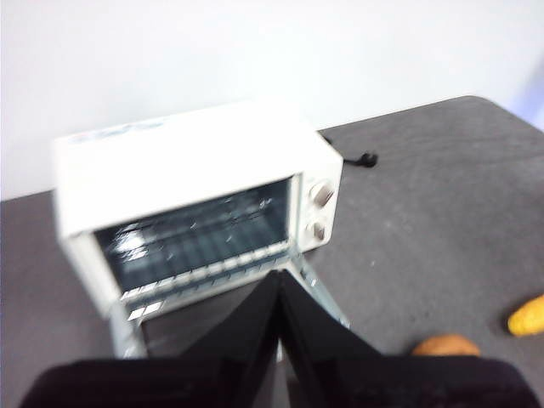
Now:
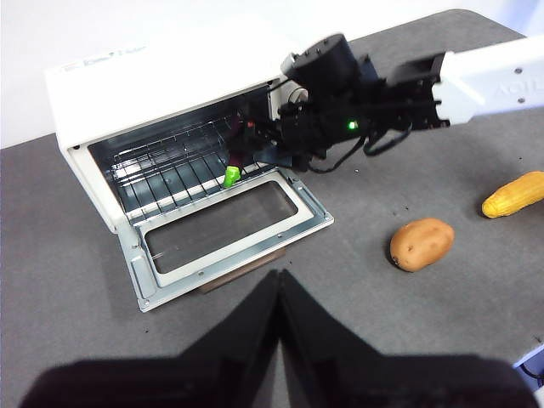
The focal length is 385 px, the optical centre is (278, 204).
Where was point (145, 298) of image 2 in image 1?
hidden
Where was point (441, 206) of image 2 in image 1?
[463, 315]
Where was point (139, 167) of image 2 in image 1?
[143, 241]
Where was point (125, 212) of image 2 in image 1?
[120, 293]
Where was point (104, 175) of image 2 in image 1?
[104, 254]
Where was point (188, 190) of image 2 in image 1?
[191, 272]
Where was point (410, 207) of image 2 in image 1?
[429, 314]
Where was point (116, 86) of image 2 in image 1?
[131, 164]
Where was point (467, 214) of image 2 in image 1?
[490, 328]
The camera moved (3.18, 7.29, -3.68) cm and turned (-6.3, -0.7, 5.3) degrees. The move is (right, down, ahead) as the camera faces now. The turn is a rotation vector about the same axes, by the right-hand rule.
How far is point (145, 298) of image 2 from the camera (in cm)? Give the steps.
Match in image 1: hidden, so can't triangulate
Depth by eye ≈ 49.6 cm
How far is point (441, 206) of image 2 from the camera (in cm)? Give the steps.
Match in image 1: (463, 315)
Lens distortion: small
With the camera's turn undone = (463, 315) rotated by (6.3, 0.7, -5.3) degrees = (472, 254)
Parallax in y = 254 - 206 = 48 px
Pixels from centre = 254 - 204 = 50 px
Depth = (focal length * move down - pixels from centre * move ahead) / parallax = (385 * 7.29 - 50 * (-3.68)) / 48 = (2806.65 - (-184)) / 48 = 2990.65 / 48 = 62.3 cm
